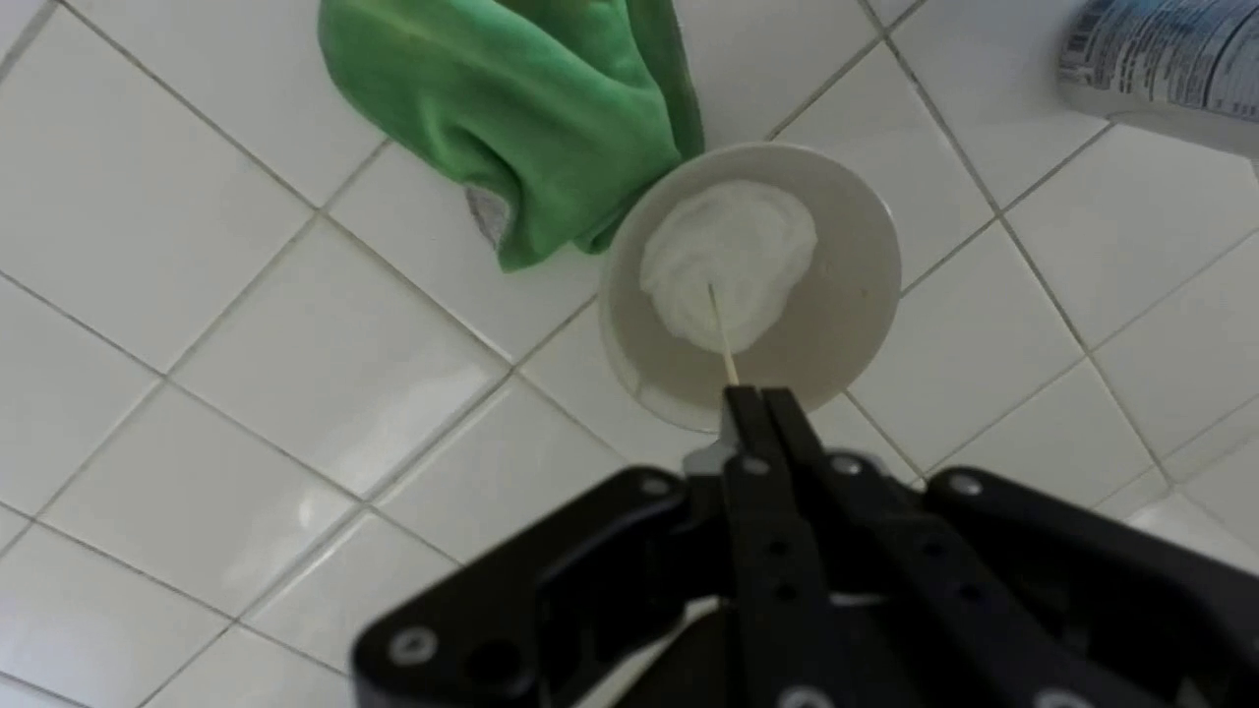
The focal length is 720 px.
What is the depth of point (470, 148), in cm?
28.9
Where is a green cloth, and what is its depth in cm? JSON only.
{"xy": [531, 91], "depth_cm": 26.5}
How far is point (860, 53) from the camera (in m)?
0.307
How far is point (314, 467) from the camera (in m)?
0.368
